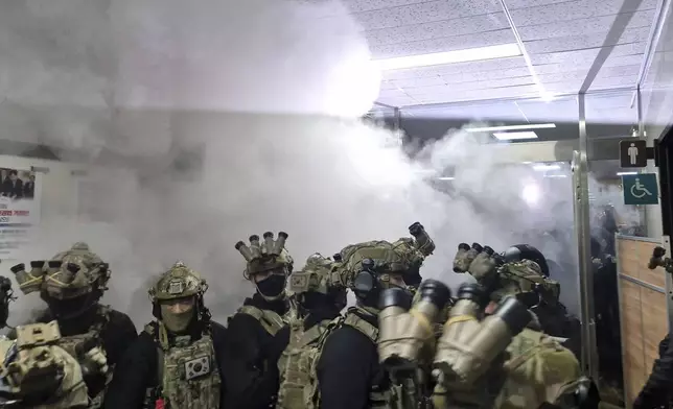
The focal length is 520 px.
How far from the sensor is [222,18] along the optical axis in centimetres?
209

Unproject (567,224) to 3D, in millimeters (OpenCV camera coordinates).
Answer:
(999, 88, 2248)

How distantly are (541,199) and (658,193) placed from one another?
0.42 metres

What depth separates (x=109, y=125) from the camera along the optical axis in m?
2.09

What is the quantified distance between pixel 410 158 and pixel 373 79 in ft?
1.20

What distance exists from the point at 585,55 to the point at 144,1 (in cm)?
183

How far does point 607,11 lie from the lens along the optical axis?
6.11ft

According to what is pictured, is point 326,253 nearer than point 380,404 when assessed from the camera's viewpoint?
No

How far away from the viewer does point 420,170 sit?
6.91 ft

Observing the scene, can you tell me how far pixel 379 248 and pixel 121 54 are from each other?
50.3 inches

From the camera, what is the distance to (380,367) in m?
1.61

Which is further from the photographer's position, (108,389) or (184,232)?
(184,232)

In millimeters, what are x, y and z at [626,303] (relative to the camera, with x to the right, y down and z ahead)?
(1262, 430, 2268)

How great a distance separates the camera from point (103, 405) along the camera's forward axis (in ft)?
5.89

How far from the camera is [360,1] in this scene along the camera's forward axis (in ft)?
6.07

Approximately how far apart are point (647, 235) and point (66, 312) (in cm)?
218

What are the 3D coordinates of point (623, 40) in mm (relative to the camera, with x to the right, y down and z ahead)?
(1137, -653, 2066)

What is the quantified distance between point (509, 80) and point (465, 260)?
888 millimetres

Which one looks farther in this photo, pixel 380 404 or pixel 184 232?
pixel 184 232

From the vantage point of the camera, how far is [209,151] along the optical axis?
2.23m

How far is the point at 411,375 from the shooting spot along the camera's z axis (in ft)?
5.16
